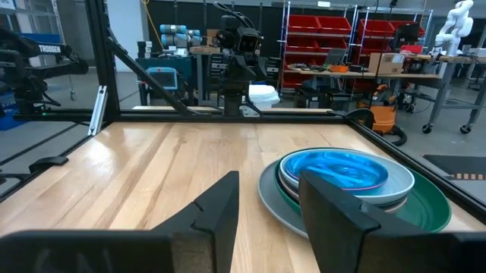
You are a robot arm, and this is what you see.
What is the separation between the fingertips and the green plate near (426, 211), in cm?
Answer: 36.7cm
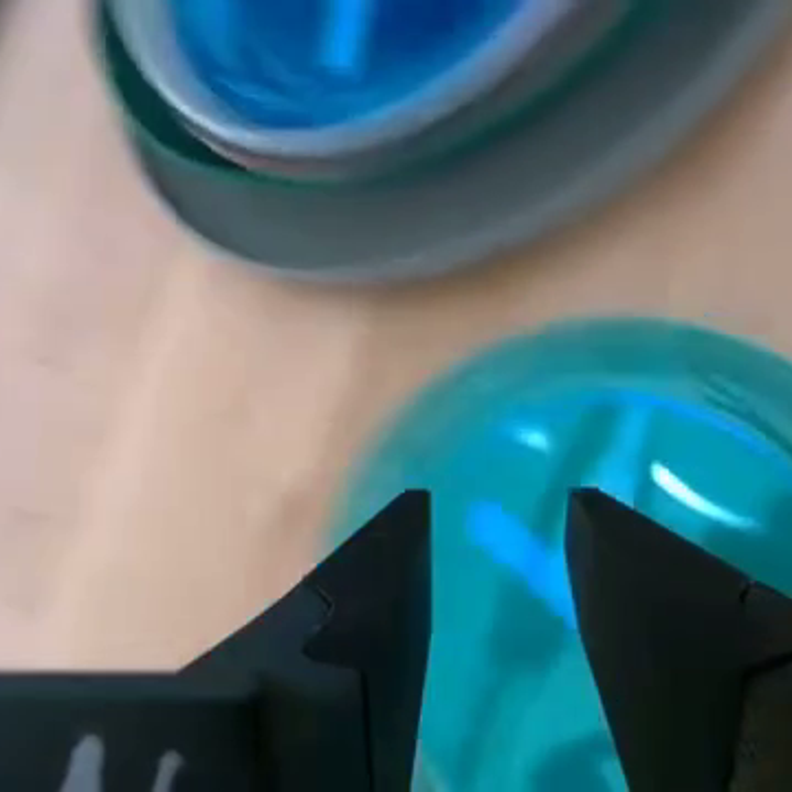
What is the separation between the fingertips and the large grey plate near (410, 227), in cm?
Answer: 12.2cm
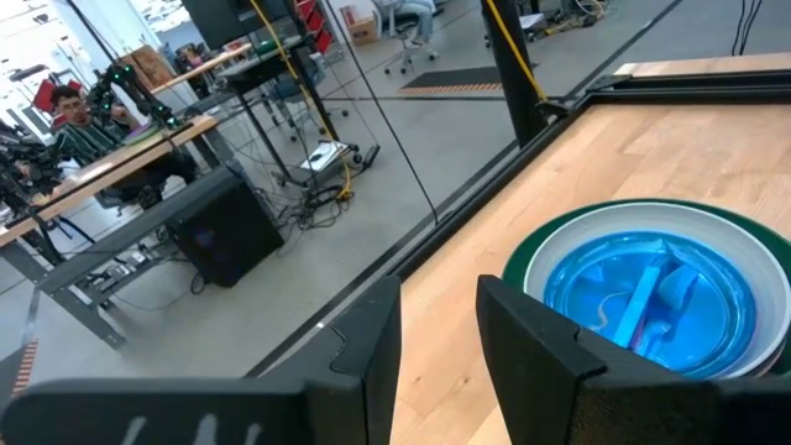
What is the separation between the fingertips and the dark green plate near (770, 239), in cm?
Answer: 40.1cm
